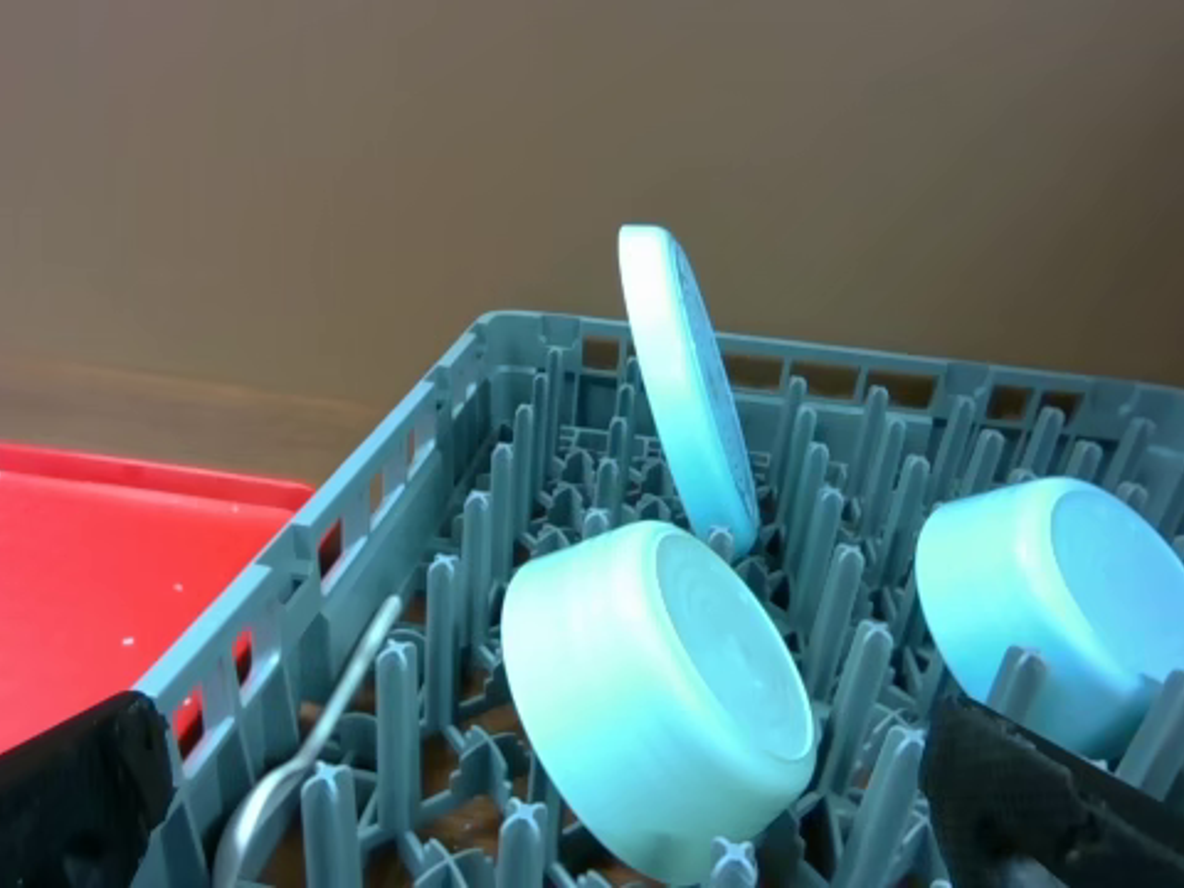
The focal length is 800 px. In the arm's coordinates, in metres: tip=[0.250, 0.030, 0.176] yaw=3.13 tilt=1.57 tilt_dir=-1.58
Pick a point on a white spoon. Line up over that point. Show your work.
White spoon: at (319, 726)
Spot straight below the gripper: below the image
Offset right in the image ≈ -0.078 m
Offset up in the image ≈ 0.165 m
Image right, in the arm's axes = (cos(yaw), sin(yaw)) = (cos(3.13), sin(3.13)) = (-1.000, 0.012)
Image up, in the arm's axes = (-sin(yaw), cos(yaw)) = (-0.012, -1.000)
Move = offset right × image right + offset up × image up = -0.078 × (-1.000, 0.012) + 0.165 × (-0.012, -1.000) = (0.076, -0.166) m
Goal = tip + move = (0.250, 0.030) + (0.076, -0.166) = (0.326, -0.136) m
Distance to move = √(0.076² + (-0.166)²) = 0.183 m
Lined up before the move (within 0.02 m)? 0.183 ≥ 0.02, so no
